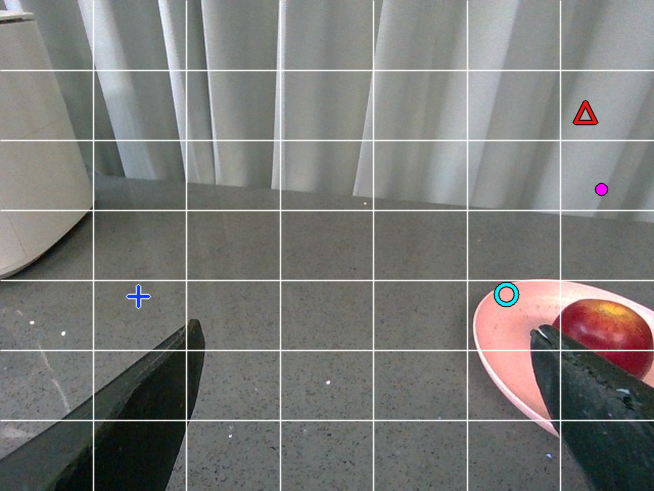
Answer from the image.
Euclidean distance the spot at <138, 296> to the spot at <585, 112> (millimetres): 674
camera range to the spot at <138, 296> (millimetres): 493
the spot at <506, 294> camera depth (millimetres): 465
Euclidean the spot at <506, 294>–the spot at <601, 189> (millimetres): 341
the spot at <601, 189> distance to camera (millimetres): 656
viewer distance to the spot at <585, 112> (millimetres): 600
